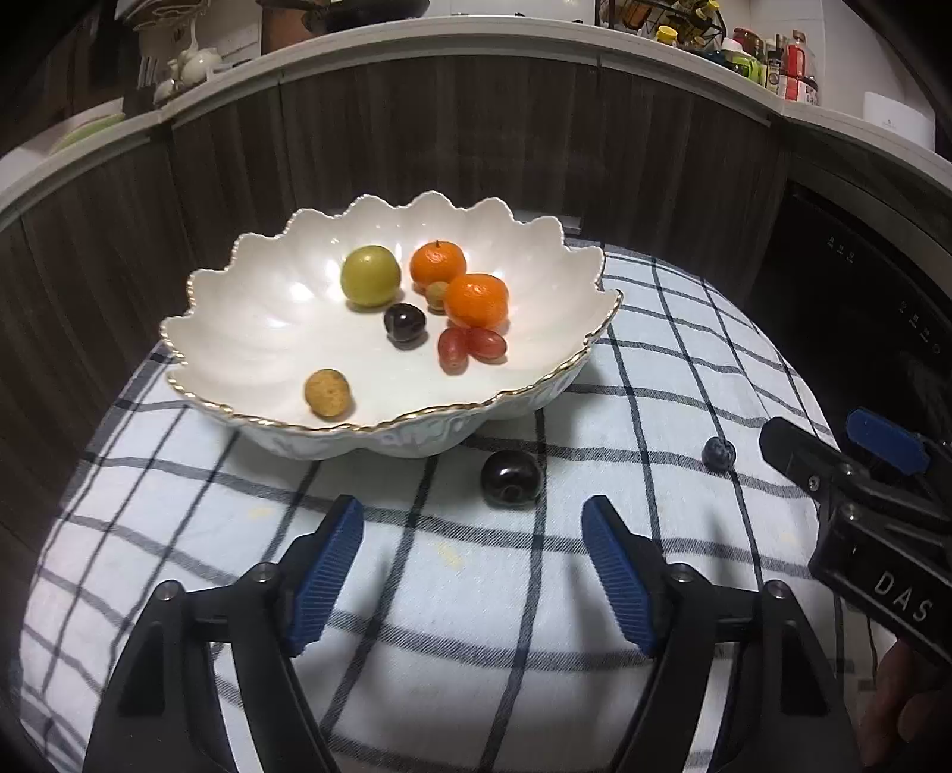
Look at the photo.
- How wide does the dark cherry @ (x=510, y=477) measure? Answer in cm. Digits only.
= 2.8
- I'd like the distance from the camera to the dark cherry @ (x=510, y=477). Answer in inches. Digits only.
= 6.3
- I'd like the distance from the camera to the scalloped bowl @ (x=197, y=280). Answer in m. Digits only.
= 0.194
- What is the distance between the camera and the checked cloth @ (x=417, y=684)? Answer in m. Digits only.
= 0.110
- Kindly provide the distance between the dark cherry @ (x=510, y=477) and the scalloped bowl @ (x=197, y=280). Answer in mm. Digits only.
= 245
